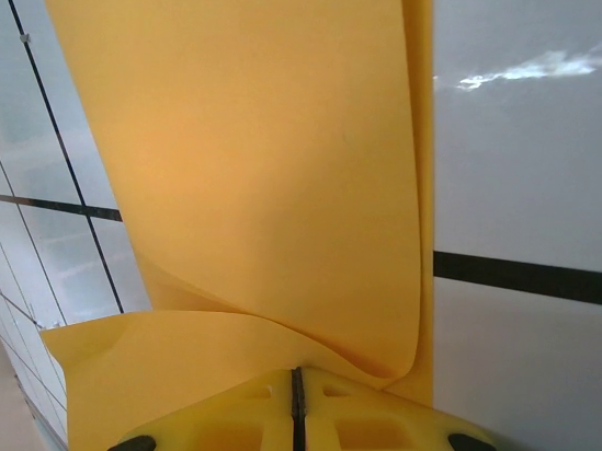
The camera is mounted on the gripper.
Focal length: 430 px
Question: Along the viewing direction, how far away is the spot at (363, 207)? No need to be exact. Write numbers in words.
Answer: seven centimetres

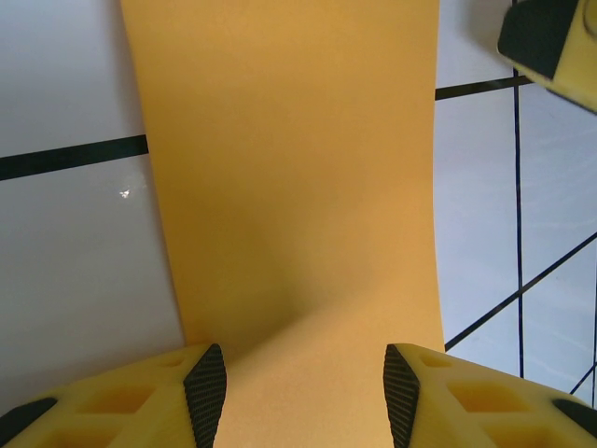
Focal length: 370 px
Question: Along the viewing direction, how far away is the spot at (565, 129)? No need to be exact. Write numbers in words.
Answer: nineteen centimetres

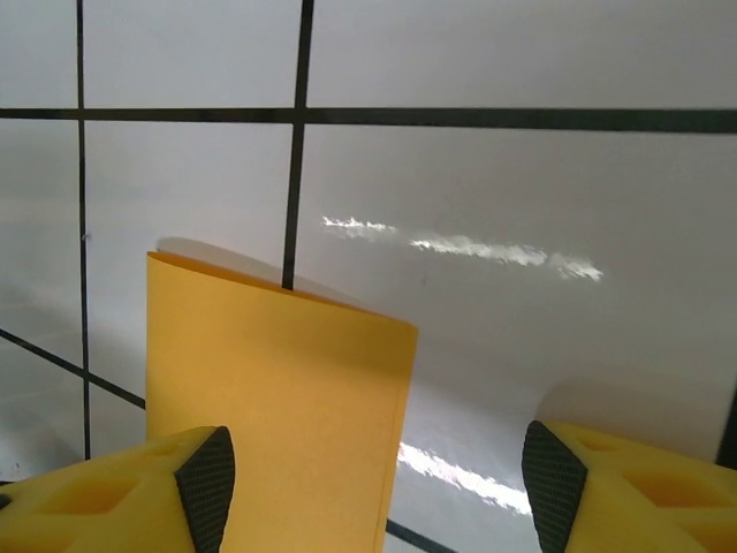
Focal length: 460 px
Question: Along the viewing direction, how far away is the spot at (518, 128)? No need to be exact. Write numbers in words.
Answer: nine centimetres

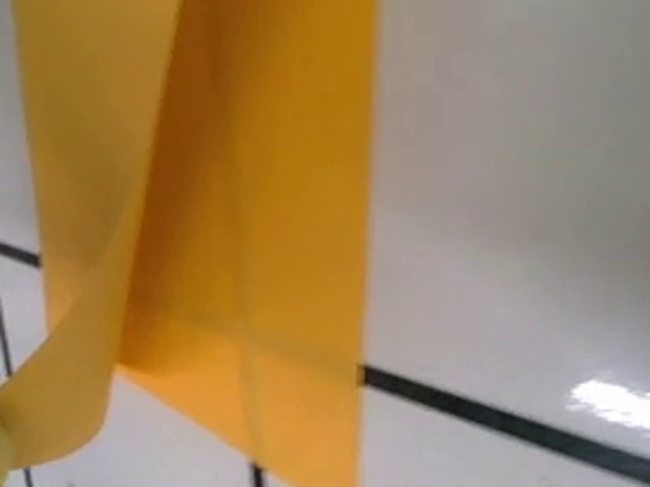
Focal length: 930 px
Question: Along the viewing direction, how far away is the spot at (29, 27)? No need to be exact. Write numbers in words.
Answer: nineteen centimetres

